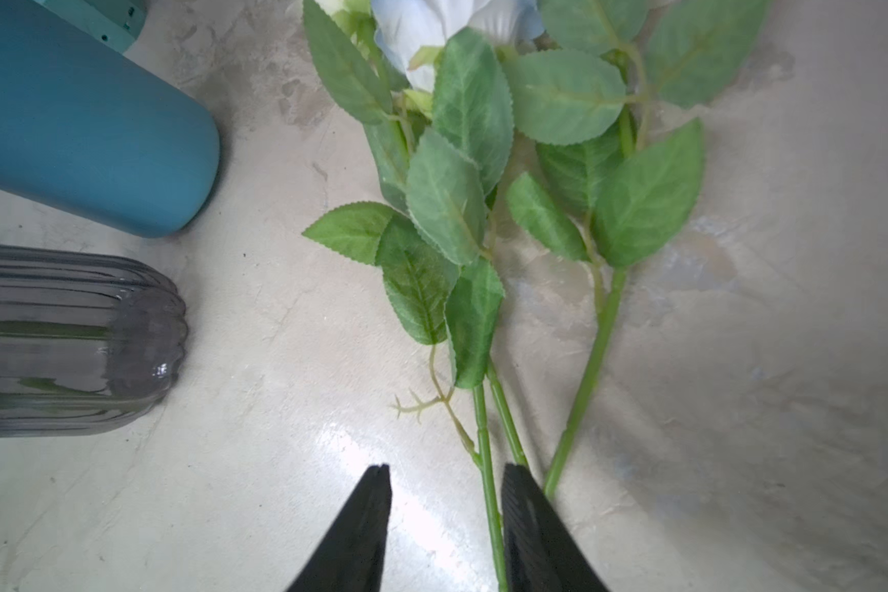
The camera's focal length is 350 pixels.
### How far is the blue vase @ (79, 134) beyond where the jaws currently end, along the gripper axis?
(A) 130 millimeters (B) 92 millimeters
(A)

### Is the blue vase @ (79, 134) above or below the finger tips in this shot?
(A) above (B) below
(A)

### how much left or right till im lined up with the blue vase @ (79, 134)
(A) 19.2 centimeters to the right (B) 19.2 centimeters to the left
(B)

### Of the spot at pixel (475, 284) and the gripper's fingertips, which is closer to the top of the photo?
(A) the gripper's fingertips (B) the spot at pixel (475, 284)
(B)

